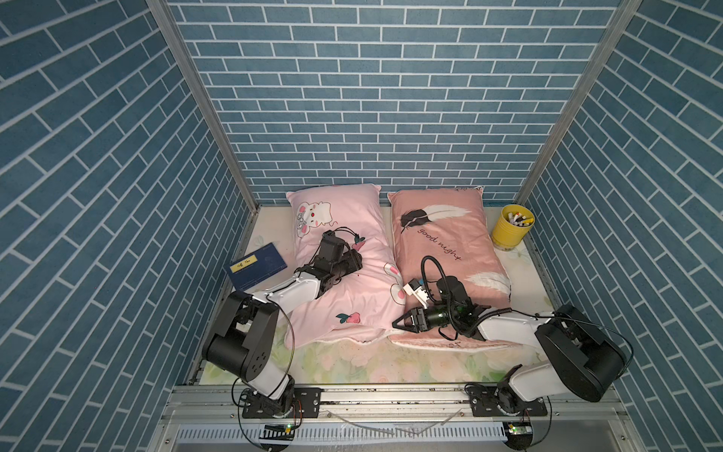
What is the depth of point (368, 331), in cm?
85.8
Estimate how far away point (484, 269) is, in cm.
93.8
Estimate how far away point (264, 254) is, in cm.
105.8
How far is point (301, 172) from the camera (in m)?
1.135
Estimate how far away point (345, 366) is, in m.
0.814
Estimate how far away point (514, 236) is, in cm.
101.0
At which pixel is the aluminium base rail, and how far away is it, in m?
(467, 415), 0.745 m
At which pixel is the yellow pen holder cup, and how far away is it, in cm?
(513, 223), 99.4 cm
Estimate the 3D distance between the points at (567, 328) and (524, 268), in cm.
57.3
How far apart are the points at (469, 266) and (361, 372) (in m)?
0.479
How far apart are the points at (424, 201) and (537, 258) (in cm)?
51.1
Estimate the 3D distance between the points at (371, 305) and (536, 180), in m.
0.854
